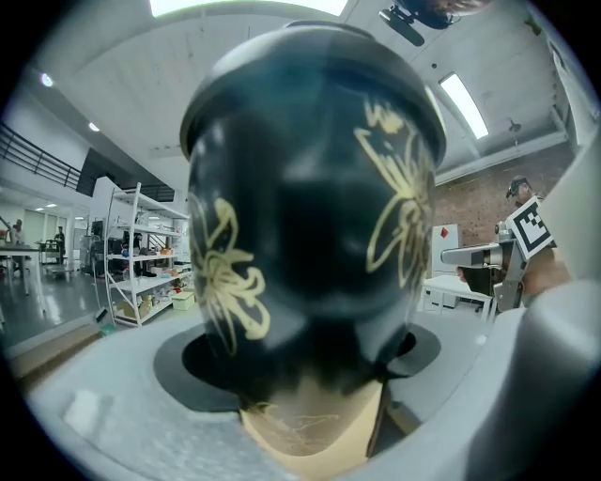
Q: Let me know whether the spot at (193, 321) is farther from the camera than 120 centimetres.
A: yep
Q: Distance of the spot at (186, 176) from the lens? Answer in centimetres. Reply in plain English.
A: The range from the camera to the spot at (186, 176) is 255.4 centimetres.
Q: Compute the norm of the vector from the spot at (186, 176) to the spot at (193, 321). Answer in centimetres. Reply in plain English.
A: The straight-line distance between the spot at (186, 176) and the spot at (193, 321) is 300.4 centimetres.
